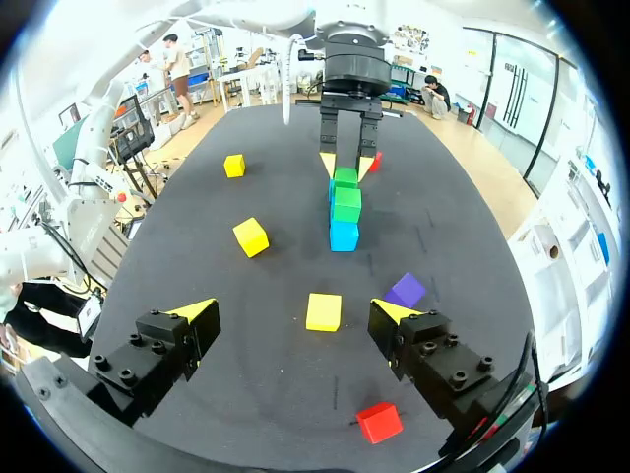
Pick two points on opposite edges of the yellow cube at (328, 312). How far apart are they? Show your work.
True size ≈ 3.1 cm
Edge pixels: (307, 311), (341, 313)
Size in pixels = √((341 - 307)² + (313 - 311)²) = 34 px
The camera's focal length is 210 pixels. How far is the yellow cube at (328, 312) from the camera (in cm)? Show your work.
Distance = focal length · true size / size in pixels = 210 · 3.1 / 34 = 19.1 cm
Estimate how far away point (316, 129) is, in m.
0.479
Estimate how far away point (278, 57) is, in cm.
263.0
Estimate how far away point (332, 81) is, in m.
0.173
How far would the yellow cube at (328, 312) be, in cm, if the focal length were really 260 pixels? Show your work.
Distance = focal length · true size / size in pixels = 260 · 3.1 / 34 = 23.7 cm
